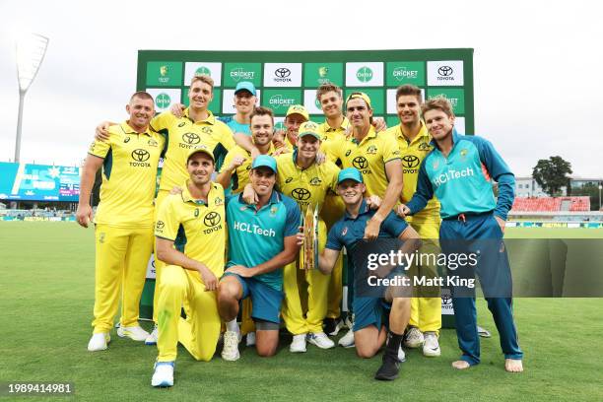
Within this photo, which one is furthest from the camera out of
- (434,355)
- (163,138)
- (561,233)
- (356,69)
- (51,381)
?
(561,233)

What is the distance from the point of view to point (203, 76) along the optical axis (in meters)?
4.50

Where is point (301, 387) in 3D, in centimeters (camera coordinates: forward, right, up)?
(311, 0, -145)

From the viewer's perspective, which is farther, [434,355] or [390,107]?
[390,107]

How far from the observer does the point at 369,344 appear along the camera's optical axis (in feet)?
12.8

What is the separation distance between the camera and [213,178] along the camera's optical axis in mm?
5137

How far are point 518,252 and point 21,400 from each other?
10.6m

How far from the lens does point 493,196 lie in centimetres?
365

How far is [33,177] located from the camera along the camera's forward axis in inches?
1827

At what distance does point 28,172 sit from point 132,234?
5157 centimetres

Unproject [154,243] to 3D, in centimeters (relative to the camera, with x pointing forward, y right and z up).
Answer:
(444, -163, -48)

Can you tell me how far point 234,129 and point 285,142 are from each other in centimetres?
68

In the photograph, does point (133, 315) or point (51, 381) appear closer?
point (51, 381)

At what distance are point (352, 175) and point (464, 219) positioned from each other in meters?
1.10

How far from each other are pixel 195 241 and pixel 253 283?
715mm

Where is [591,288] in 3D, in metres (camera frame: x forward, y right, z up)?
(7.57, 5.49, -1.65)

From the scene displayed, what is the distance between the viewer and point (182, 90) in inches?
237

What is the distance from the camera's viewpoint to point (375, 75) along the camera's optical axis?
232 inches

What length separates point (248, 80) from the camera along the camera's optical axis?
6.05 meters

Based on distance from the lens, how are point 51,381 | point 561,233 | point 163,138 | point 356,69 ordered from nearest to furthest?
point 51,381 < point 163,138 < point 356,69 < point 561,233

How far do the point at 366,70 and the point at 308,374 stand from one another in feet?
14.2

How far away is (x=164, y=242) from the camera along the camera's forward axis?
143 inches

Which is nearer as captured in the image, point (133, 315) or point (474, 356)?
point (474, 356)
